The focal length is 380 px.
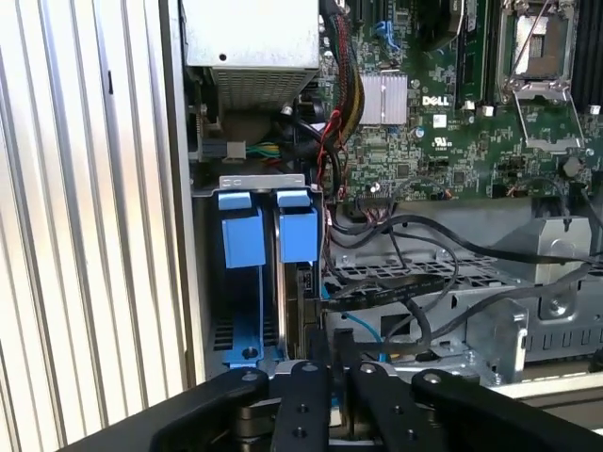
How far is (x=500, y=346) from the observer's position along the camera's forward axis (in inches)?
10.02

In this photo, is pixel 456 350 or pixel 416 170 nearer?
pixel 456 350

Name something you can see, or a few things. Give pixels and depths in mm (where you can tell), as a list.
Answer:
- disk (294, 283): 210 mm
- black wire (396, 287)
- blue wire (364, 324)

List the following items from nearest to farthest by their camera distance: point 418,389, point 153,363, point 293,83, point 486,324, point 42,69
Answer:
1. point 418,389
2. point 293,83
3. point 486,324
4. point 42,69
5. point 153,363

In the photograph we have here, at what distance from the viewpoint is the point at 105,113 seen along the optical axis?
315 mm

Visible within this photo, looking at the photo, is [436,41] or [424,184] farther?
[424,184]

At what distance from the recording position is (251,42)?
6.74 inches

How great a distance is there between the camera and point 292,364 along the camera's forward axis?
4.62 inches

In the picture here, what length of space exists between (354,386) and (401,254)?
0.930 ft

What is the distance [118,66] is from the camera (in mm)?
312

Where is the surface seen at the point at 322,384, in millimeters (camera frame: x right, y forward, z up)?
(6, 102, -42)

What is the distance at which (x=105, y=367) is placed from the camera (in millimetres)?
347

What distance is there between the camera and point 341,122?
0.878 ft

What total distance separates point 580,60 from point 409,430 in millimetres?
426

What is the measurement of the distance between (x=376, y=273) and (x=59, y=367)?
30.3cm

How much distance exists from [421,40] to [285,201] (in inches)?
8.56

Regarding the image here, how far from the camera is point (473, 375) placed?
0.852ft

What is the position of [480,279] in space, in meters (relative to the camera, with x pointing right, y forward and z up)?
(0.152, 0.314, -0.041)
